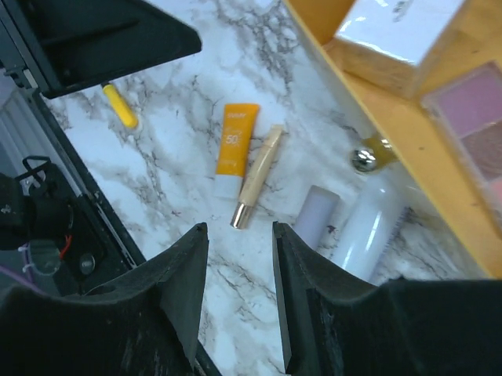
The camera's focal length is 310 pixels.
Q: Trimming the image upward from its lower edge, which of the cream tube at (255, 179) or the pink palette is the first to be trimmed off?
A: the cream tube
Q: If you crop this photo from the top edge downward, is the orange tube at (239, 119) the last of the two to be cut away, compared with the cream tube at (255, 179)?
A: no
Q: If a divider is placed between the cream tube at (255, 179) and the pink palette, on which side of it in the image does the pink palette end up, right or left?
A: right
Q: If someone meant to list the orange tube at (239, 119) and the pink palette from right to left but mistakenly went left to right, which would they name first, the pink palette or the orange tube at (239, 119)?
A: the orange tube
